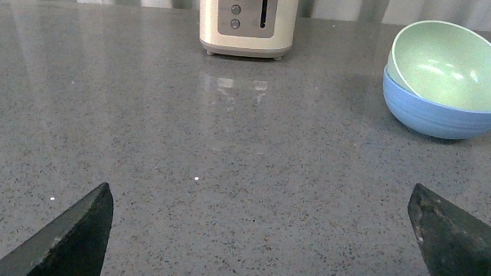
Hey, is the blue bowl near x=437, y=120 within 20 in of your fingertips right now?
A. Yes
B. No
A
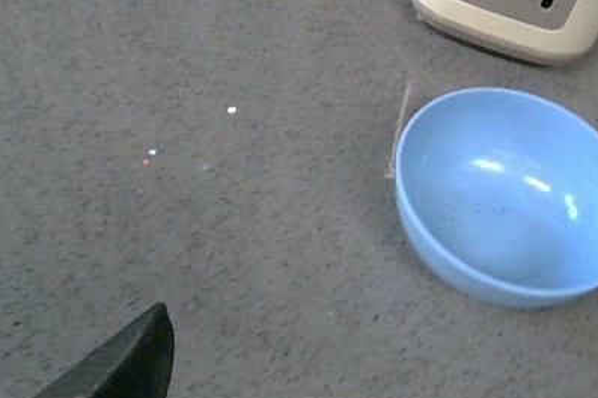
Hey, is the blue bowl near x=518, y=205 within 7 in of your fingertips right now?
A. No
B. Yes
A
